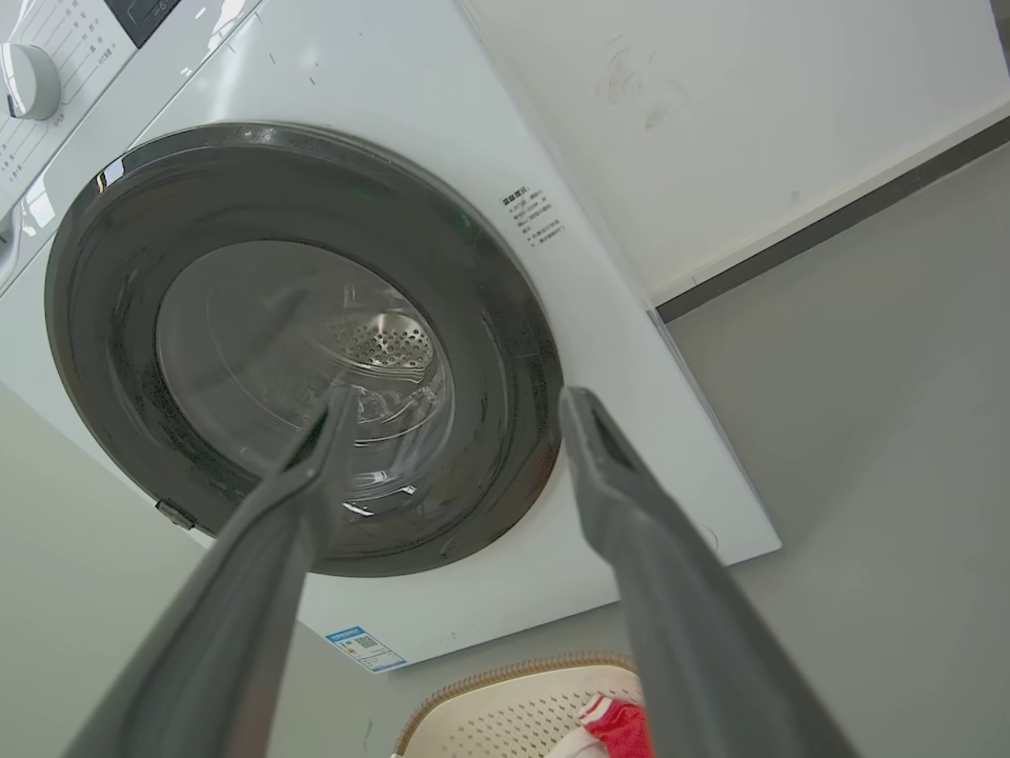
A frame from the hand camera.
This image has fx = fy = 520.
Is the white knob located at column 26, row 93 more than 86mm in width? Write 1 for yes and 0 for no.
0
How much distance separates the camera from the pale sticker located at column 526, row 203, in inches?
About 15.6in
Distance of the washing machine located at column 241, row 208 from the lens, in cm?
About 40.0cm
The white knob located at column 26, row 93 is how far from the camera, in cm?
About 38.5cm
